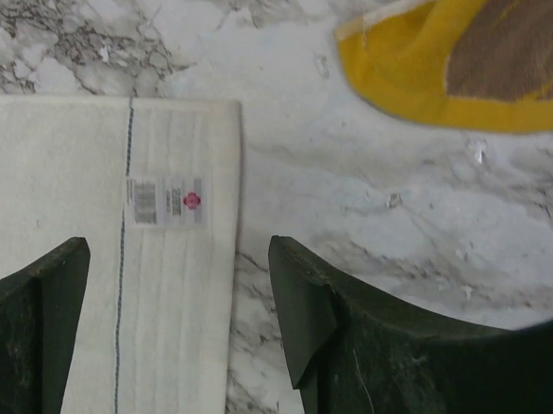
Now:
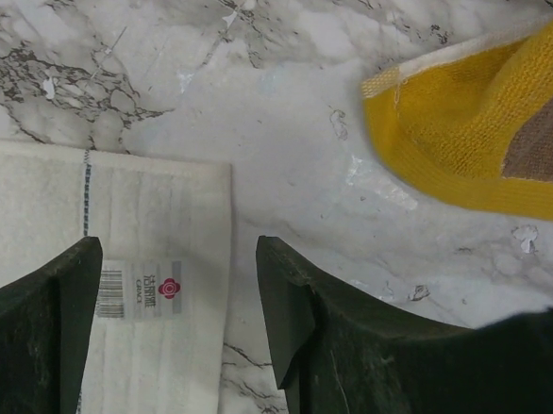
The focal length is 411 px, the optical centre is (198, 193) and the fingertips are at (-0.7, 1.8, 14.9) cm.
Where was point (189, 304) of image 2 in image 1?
[207, 214]
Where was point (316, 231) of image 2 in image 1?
[308, 152]
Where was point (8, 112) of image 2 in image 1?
[74, 74]
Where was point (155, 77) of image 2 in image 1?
[182, 40]
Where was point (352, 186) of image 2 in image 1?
[335, 114]
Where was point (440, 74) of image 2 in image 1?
[396, 21]
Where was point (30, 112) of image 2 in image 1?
[90, 72]
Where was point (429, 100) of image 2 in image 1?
[390, 41]
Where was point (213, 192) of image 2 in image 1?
[226, 123]
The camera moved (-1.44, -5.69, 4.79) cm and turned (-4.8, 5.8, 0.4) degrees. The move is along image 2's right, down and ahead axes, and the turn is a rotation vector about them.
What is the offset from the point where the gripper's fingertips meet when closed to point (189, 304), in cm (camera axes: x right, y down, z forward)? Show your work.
Match in image 1: (207, 214)
Lens distortion: small
With the camera's turn undone = (207, 214) rotated by (4.8, -5.8, -0.4) degrees = (165, 180)
Parallax in y = 180 - 304 = -124 px
Pixels from centre = 180 - 193 = -13 px
Depth = (focal length * move down - pixels from centre * move ahead) / parallax = (411 * (-5.69) - (-13) * 4.79) / (-124) = (-2338.59 - (-62.27)) / (-124) = -2276.32 / (-124) = 18.4 cm
Right of the camera = (x - centre x) * depth / focal length = (189 - 198) * 18.4 / 411 = -0.4 cm
Down from the camera = (y - centre y) * depth / focal length = (304 - 193) * 18.4 / 411 = 5.0 cm
Offset = (right, down, depth) - fingertips = (-0.4, 5.0, 18.4) - (-0.7, 1.8, 14.9) = (0.3, 3.2, 3.5) cm
Would closing now pinch that exact spot? no
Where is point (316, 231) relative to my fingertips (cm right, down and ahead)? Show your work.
Match in image 1: (308, 152)
Lens distortion: small
With the camera's turn undone = (308, 152) rotated by (4.8, -5.8, -0.4) degrees = (265, 117)
Parallax in y = 117 - 231 = -114 px
Pixels from centre = 117 - 193 = -76 px
Depth = (focal length * move down - pixels from centre * move ahead) / parallax = (411 * (-5.69) - (-76) * 4.79) / (-114) = (-2338.59 - (-364.04)) / (-114) = -1974.55 / (-114) = 17.3 cm
Right of the camera = (x - centre x) * depth / focal length = (316 - 198) * 17.3 / 411 = 5.0 cm
Down from the camera = (y - centre y) * depth / focal length = (231 - 193) * 17.3 / 411 = 1.6 cm
Offset = (right, down, depth) - fingertips = (5.0, 1.6, 17.3) - (-0.7, 1.8, 14.9) = (5.7, -0.2, 2.4) cm
Would closing now pinch that exact spot? no
